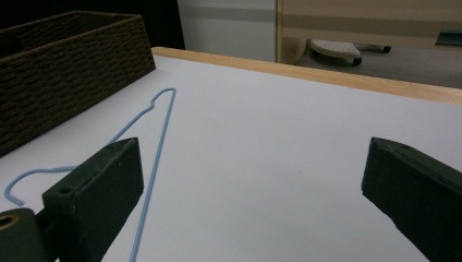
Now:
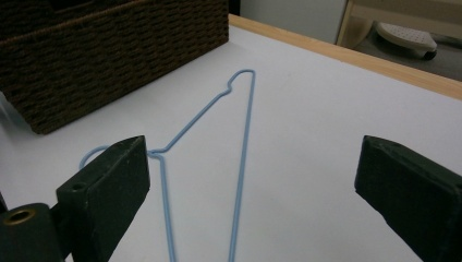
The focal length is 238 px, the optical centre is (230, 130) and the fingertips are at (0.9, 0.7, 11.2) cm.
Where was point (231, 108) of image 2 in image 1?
[152, 121]
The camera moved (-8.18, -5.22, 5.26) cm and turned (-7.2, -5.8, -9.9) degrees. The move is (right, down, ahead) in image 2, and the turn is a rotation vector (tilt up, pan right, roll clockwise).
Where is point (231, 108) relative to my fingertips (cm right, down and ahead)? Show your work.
Same point in image 1: (152, 121)
Lens distortion: small
Without the rotation = (152, 121) rotated by (7.2, 5.8, 9.9) degrees = (182, 80)
Shift in x = 182 − 231 = -49 px
Pixels from centre = 182 − 230 = -48 px
Depth = (focal length × move right − pixels from centre × move ahead) / shift = (238 × (-8.18) − (-48) × 5.26) / (-49) = (-1946.84 − (-252.48)) / (-49) = -1694.36 / (-49) = 34.6 cm
Right of the camera = (x − centre x) × depth / focal length = (231 − 230) × 34.6 / 238 = 0.1 cm
Down from the camera = (y − centre y) × depth / focal length = (108 − 130) × 34.6 / 238 = -3.2 cm
From the fingertips = (right, down, depth) − fingertips = (0.1, -3.2, 34.6) − (0.9, 0.7, 11.2) = (-0.8, -3.9, 23.4) cm
Would closing now pinch that exact spot? no
